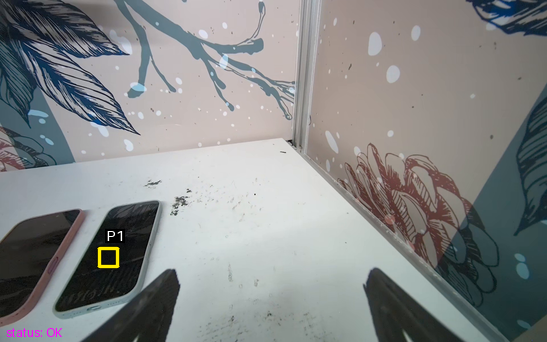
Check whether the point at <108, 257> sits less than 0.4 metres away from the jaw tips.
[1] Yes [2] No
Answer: [1]
